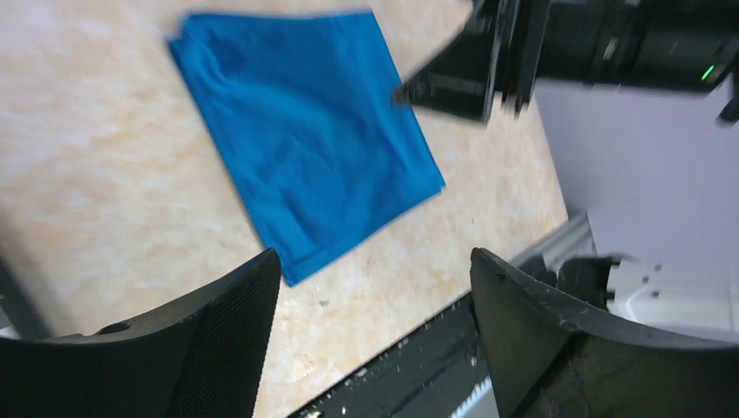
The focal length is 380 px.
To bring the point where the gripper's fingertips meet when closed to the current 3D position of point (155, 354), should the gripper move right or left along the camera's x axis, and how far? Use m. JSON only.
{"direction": "left", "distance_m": 0.039}

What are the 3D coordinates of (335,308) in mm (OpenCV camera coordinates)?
(-41, 102, 386)

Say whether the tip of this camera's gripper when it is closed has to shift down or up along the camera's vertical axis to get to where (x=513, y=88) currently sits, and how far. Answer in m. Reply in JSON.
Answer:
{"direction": "up", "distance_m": 0.102}

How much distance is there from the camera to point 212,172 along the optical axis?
32.9 centimetres

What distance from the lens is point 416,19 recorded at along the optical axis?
528 millimetres

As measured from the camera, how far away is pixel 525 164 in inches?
25.68

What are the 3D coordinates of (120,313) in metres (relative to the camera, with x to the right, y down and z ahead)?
(-0.188, 0.077, 0.275)

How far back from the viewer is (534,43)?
0.776 ft

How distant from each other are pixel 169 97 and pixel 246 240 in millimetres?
138

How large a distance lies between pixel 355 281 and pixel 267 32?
273 mm

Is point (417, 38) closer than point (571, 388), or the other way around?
point (571, 388)

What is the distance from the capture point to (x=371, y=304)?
0.41 meters

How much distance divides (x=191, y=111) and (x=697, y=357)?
359 mm

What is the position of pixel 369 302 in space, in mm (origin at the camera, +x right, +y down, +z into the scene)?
(-6, 103, 413)

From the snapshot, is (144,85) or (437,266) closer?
(144,85)

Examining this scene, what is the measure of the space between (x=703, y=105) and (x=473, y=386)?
549mm

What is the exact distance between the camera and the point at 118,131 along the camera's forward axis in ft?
0.95

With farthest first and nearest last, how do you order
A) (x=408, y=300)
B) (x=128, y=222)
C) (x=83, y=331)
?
(x=408, y=300)
(x=128, y=222)
(x=83, y=331)

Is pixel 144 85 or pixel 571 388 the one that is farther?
pixel 144 85

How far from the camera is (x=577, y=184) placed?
756 mm

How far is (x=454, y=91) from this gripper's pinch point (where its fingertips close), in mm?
168

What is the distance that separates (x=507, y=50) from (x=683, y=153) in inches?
21.90

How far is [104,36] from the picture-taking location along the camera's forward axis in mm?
293

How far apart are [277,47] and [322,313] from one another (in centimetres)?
27.4

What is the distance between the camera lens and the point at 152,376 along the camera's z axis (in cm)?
6.5

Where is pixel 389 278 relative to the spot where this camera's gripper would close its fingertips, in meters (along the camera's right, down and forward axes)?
(0.017, 0.061, 0.286)

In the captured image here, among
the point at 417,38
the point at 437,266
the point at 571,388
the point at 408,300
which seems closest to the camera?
the point at 571,388
